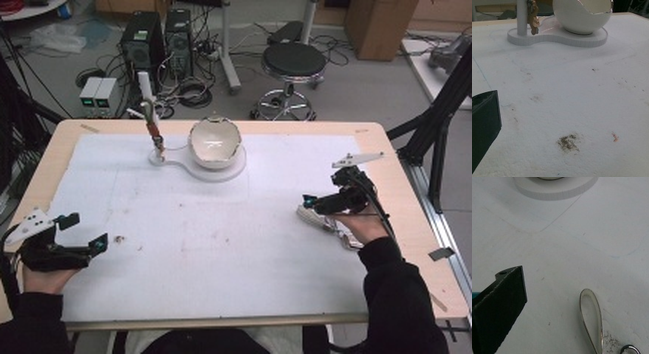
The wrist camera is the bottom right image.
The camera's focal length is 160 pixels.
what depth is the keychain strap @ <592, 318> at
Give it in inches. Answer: Looks like 6.8 in.
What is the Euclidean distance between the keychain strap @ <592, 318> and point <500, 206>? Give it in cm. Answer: Just about 24.0 cm.
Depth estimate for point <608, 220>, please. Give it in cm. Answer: Approximately 23.9 cm.
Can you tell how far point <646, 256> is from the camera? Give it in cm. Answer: 19.8 cm.
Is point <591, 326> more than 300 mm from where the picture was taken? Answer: Nope
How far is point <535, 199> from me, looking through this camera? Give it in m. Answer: I'd estimate 0.288 m.
